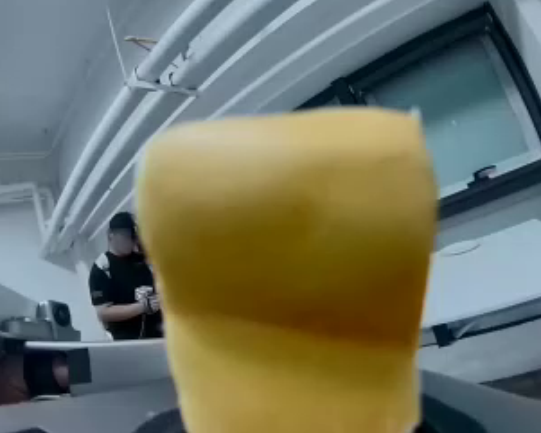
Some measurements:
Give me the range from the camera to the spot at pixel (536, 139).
roughly 0.936 metres
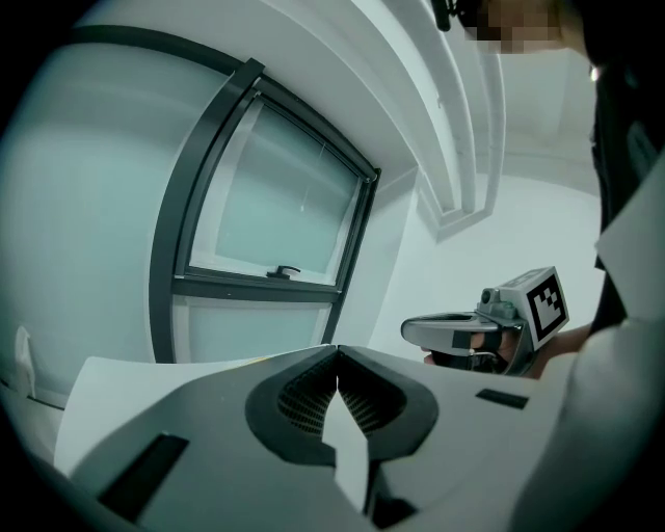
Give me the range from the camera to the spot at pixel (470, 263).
roughly 1.253 metres
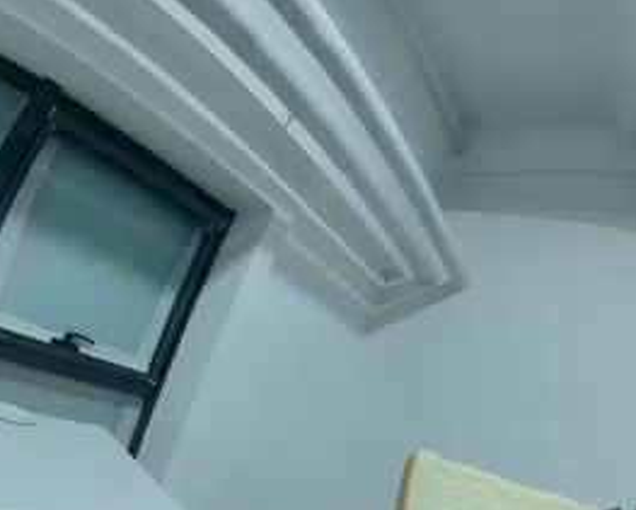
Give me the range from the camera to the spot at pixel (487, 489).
roughly 0.146 metres
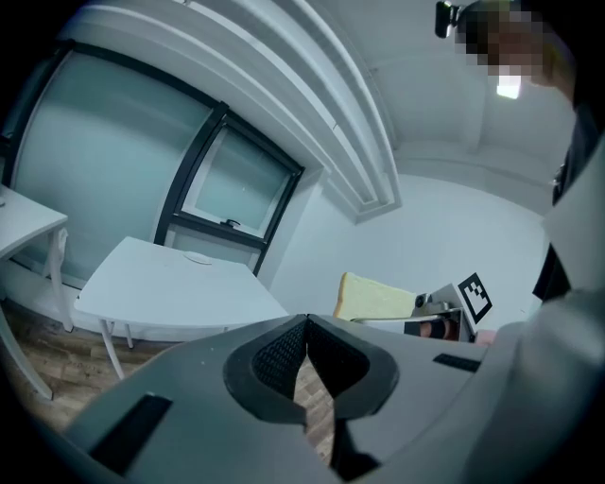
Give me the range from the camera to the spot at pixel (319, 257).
roughly 1.617 metres
